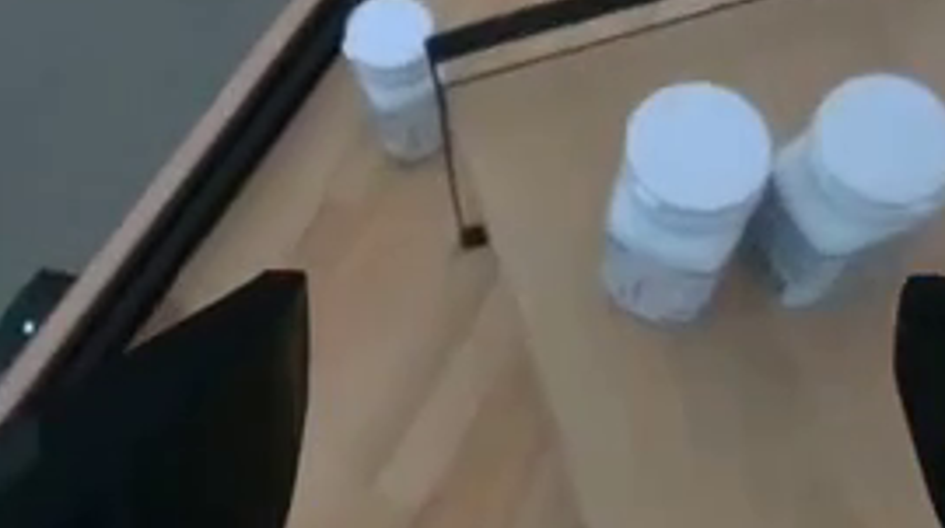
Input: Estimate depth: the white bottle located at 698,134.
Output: I'd say 12.1 inches.
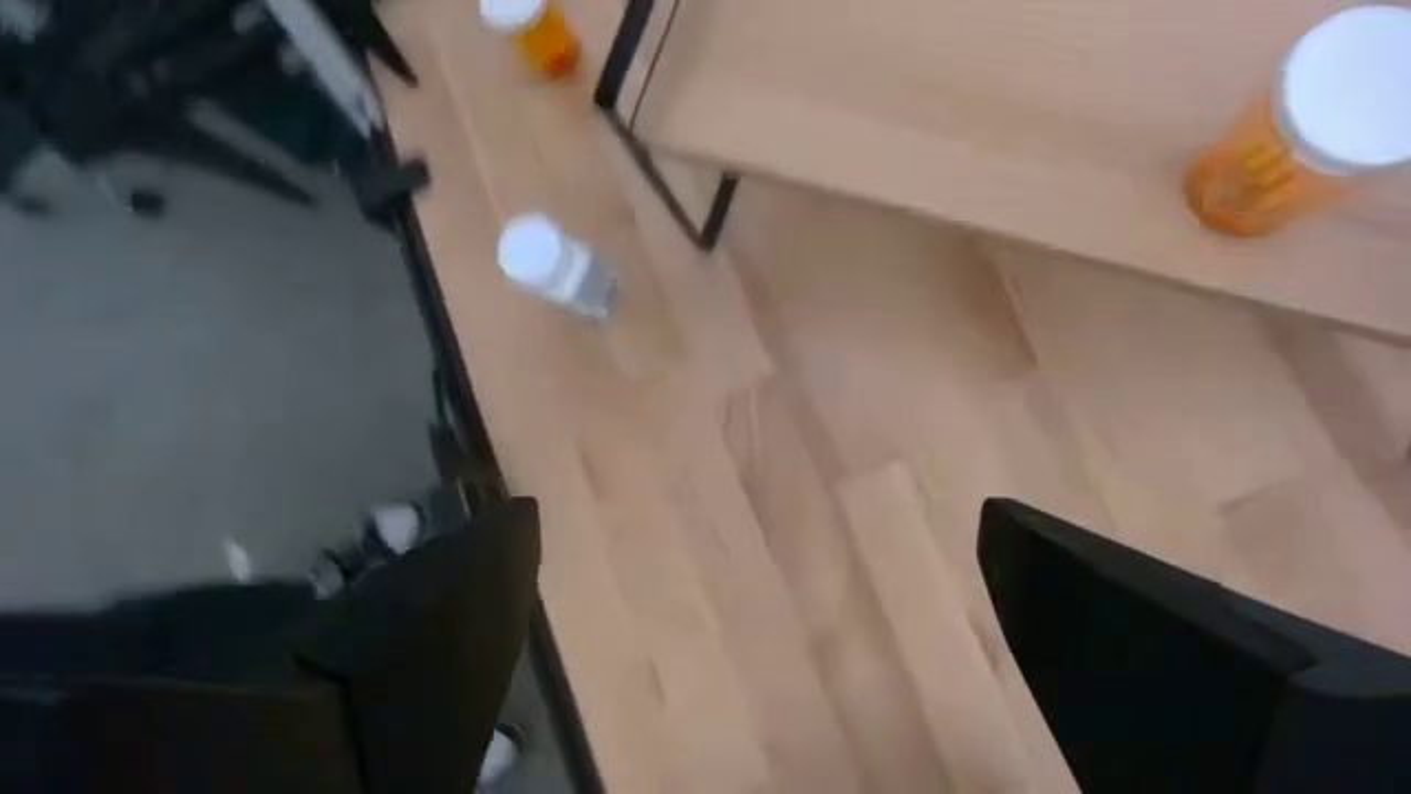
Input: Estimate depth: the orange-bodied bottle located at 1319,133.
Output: I'd say 7.6 inches.
